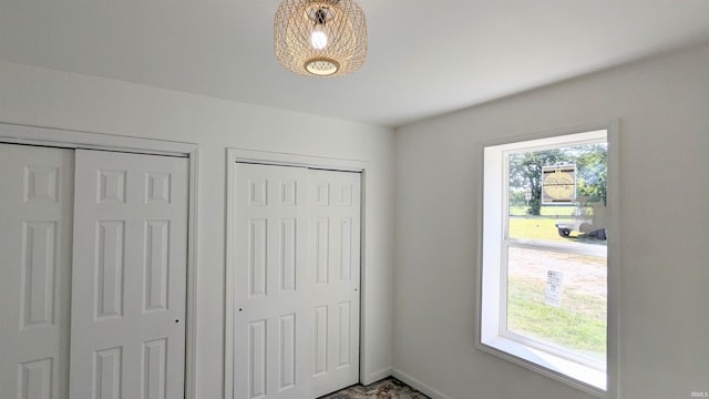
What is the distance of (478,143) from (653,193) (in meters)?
1.11

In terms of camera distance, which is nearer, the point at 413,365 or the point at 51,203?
the point at 51,203

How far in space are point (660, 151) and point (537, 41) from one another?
0.88 meters

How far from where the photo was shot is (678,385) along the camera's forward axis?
1.65 metres

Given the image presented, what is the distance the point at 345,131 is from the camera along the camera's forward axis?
304 cm

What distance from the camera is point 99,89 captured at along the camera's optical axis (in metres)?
2.03

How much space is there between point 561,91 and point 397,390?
2732 mm

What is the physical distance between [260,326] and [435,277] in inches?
59.0

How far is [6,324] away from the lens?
184 centimetres

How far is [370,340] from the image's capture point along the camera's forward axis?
320cm

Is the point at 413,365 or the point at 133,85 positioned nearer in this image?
the point at 133,85

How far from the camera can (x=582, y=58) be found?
173cm

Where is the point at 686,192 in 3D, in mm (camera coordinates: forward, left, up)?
(1638, -1617, 35)

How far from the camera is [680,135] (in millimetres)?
1654

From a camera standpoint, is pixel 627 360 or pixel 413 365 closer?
pixel 627 360

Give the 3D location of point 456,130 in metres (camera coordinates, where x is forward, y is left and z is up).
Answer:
(2.76, -0.84, 0.57)

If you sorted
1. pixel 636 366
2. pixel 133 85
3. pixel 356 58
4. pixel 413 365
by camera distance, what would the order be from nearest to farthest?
pixel 356 58 < pixel 636 366 < pixel 133 85 < pixel 413 365

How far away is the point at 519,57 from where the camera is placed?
1.72 meters

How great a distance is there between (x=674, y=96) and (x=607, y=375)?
4.94 feet

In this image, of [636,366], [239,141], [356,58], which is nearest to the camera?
[356,58]

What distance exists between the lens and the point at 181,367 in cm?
228

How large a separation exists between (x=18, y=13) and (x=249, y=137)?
135cm

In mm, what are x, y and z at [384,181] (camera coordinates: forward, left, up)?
(3322, -301, 181)
